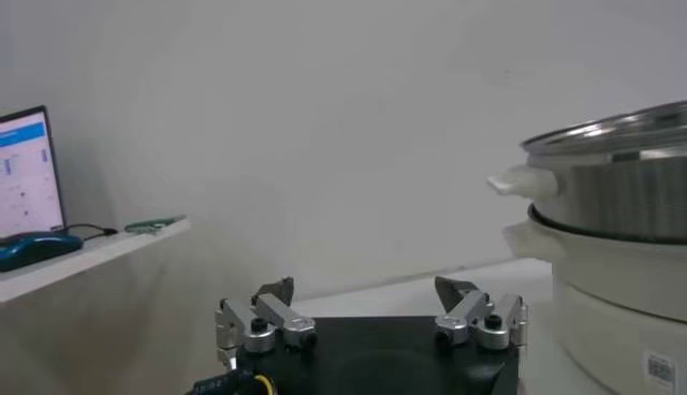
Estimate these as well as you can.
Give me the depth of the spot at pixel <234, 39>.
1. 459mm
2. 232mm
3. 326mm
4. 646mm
4

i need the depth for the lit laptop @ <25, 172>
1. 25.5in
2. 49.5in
1

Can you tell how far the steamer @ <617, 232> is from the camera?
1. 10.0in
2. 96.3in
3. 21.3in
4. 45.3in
1

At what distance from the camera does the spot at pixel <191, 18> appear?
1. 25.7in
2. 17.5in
1

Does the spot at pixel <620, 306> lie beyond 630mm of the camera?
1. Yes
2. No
2

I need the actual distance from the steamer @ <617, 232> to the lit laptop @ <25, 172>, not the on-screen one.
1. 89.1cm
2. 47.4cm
1

